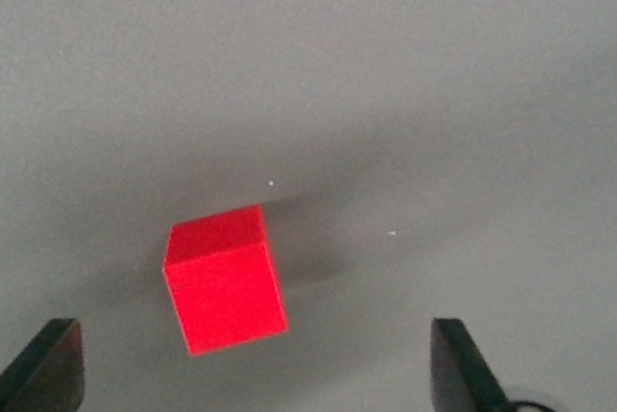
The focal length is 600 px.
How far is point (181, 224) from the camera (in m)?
0.230
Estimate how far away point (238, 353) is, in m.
0.246
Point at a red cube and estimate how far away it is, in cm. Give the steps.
Location: (227, 277)
Opposite edges: (206, 217), (238, 343)
Size in pixels = √((238 - 206)² + (343 - 217)²) = 130 px
Actual size ≈ 4.7 cm
Depth = focal length · actual size / size in pixels = 600 · 4.7 / 130 = 21.7 cm
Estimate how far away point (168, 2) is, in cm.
21.4
